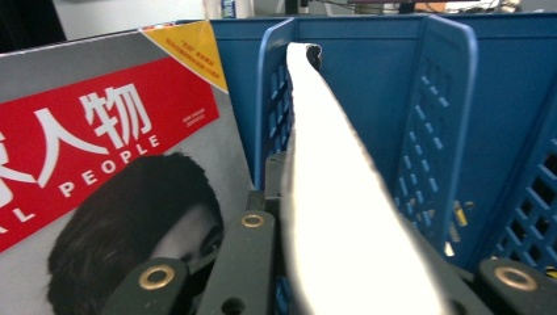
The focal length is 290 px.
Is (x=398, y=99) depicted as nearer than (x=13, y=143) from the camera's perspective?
No

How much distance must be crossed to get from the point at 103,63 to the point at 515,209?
27.5cm

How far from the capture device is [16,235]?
0.108m

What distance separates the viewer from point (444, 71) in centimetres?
13.4

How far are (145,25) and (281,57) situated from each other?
1423 millimetres

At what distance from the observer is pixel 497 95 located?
183 millimetres

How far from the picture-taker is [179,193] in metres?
0.174

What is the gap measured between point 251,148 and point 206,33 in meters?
0.093

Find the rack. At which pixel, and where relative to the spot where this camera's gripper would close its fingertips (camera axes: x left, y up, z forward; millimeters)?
(445, 99), offset (-71, 34, 21)

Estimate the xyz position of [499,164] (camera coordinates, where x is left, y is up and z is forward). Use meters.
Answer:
(-0.161, -0.005, 0.205)

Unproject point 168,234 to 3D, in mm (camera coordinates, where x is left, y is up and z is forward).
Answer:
(63, -45, 166)

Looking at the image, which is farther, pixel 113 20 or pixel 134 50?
pixel 113 20

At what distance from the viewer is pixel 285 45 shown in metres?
0.163

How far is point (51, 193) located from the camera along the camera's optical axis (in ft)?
0.386

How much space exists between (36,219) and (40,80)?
2.22 inches

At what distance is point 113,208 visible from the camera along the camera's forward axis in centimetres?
13.8

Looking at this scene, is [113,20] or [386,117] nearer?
[386,117]

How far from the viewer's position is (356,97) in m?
0.203

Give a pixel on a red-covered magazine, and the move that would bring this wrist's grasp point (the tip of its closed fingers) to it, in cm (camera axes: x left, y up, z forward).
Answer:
(99,143), offset (9.3, 1.3, 2.1)
